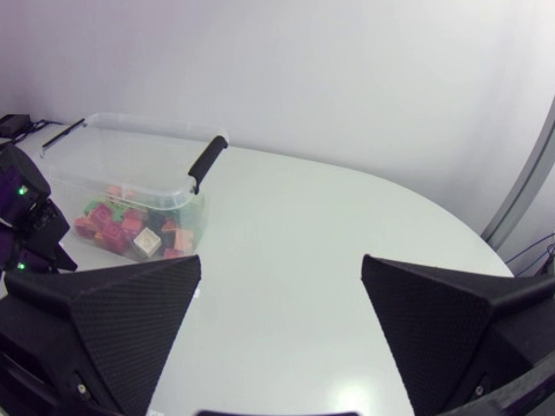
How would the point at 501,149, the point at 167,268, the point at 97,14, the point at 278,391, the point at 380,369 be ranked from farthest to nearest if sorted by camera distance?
1. the point at 501,149
2. the point at 97,14
3. the point at 380,369
4. the point at 278,391
5. the point at 167,268

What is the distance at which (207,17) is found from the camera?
1.655 ft

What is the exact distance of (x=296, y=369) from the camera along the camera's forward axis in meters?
0.296

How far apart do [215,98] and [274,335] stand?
58.2 centimetres

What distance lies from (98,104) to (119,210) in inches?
25.23

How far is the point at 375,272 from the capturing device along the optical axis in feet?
0.300

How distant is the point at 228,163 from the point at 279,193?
162 millimetres

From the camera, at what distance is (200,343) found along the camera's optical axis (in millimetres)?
304

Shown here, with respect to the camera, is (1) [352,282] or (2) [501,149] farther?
(2) [501,149]

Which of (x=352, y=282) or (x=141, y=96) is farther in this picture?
(x=141, y=96)

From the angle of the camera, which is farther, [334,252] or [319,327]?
[334,252]

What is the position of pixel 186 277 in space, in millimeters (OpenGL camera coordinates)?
(-33, -26, -90)

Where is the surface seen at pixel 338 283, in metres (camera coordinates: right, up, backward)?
(0.099, -0.126, -0.415)

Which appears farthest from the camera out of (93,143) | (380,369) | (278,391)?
(93,143)

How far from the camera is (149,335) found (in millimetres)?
64

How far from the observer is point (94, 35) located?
1.693 ft

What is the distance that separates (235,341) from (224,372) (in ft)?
0.157

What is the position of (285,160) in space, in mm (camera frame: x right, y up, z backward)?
(20, 129, -698)

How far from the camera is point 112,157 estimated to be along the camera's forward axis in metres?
0.429

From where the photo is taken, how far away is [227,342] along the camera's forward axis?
0.313m

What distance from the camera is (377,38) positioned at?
0.498 meters

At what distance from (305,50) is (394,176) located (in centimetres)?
44.5

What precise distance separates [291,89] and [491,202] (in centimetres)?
82.6
